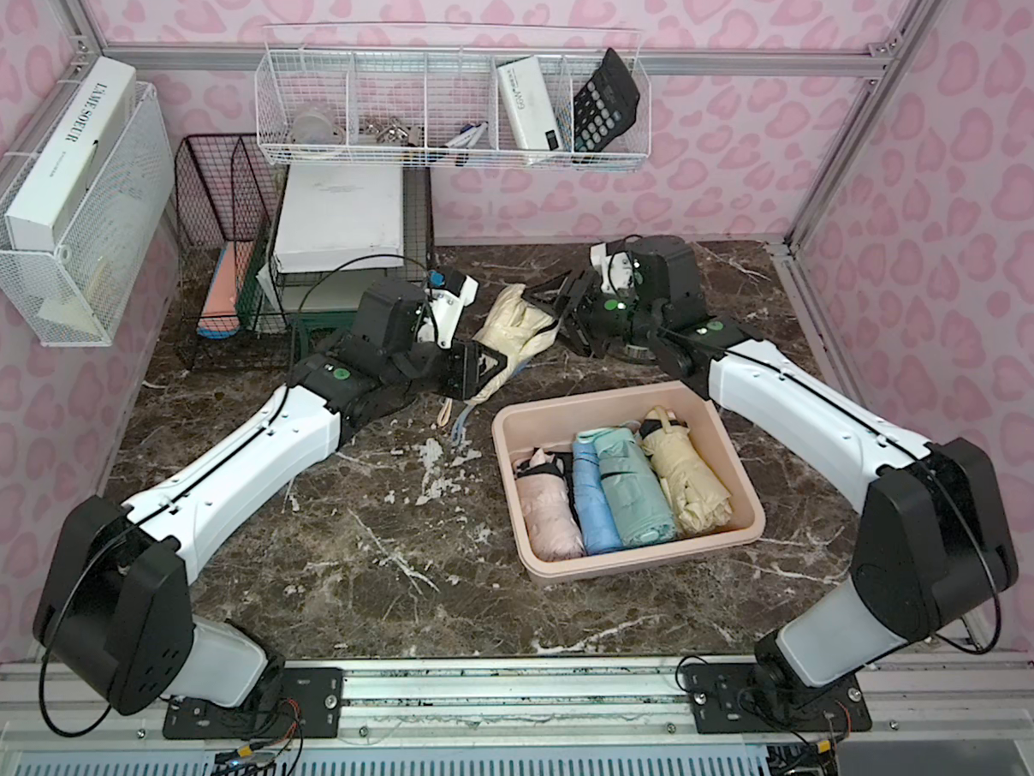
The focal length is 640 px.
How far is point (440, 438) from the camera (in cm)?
97.5
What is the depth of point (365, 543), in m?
0.873
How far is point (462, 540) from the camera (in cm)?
87.2
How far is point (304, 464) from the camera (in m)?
0.553
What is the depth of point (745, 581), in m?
0.837
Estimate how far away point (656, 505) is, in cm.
77.4
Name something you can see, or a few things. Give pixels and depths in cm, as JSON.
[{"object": "pink folded umbrella", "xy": [554, 519], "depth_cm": 81.6}, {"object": "mint green folded umbrella", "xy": [639, 511], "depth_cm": 76.8}, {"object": "blue folded umbrella", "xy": [600, 534], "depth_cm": 79.3}, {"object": "pink plastic storage box", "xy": [611, 477], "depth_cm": 82.1}, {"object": "black wire file rack", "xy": [248, 289], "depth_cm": 107.6}, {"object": "green document tray", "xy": [337, 295], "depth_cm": 62.6}]
